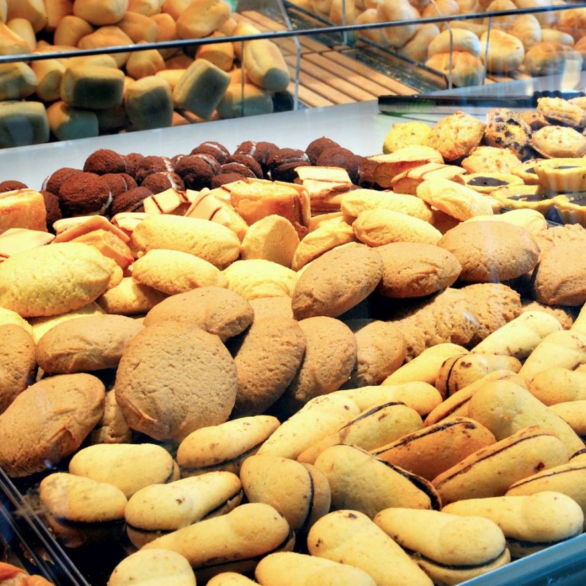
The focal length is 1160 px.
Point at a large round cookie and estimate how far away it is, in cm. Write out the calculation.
Location: (174, 380)
Opposite edges: (116, 396), (234, 366)
Span in pixels = √((234 - 116)² + (396 - 366)²) = 122 px
Real span ≈ 5.8 cm
Distance from the camera = focal length × real span / span in pixels = 1160 × 5.8 / 122 = 55.1 cm
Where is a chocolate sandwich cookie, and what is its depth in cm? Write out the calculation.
Location: (169, 507)
Opposite edges: (127, 524), (240, 482)
Span in pixels = √((240 - 127)² + (524 - 482)²) = 121 px
Real span ≈ 5.0 cm
Distance from the camera = focal length × real span / span in pixels = 1160 × 5.0 / 121 = 47.9 cm
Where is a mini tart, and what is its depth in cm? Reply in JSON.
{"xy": [585, 206], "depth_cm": 85.5}
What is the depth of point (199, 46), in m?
0.650
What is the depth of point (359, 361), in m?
0.609
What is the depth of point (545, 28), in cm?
91.7
